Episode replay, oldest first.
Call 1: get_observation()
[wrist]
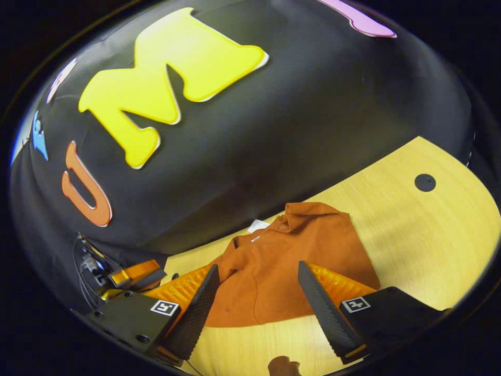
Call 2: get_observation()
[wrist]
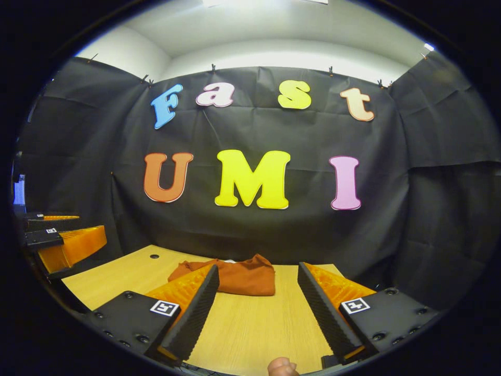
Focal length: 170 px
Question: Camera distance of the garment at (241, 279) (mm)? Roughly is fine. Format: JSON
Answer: {"result_mm": 614}

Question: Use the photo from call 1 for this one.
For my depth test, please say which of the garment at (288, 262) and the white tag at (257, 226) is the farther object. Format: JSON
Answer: {"result": "white tag"}

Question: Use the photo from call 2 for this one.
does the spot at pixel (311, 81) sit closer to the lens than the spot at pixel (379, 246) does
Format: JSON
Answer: {"result": false}

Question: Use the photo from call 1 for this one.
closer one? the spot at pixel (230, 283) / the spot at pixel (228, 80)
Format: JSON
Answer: {"result": "spot at pixel (228, 80)"}

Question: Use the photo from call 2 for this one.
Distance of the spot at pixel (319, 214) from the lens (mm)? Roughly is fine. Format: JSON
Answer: {"result_mm": 834}

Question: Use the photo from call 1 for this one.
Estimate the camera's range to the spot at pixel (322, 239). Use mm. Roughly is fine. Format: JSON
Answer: {"result_mm": 331}

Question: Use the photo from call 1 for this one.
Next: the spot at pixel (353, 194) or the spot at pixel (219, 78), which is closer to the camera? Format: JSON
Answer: {"result": "spot at pixel (219, 78)"}

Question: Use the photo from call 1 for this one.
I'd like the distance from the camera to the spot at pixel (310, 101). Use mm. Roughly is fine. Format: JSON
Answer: {"result_mm": 269}

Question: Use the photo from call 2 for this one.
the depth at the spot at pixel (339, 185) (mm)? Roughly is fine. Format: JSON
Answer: {"result_mm": 847}

